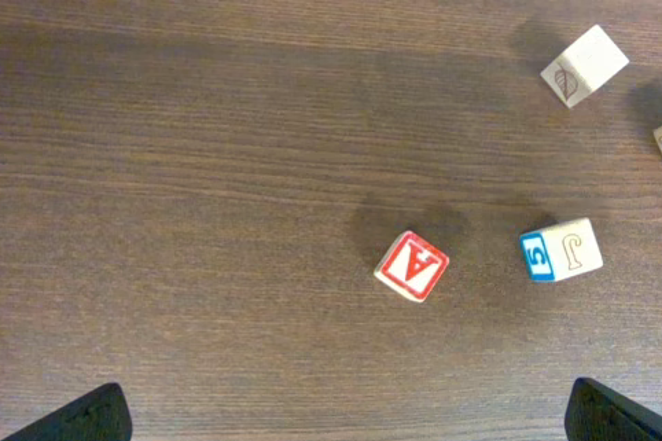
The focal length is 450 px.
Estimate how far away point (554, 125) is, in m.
0.295
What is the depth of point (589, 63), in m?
0.266
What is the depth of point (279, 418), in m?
0.268
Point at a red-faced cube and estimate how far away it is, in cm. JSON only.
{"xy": [409, 269], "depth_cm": 25.0}
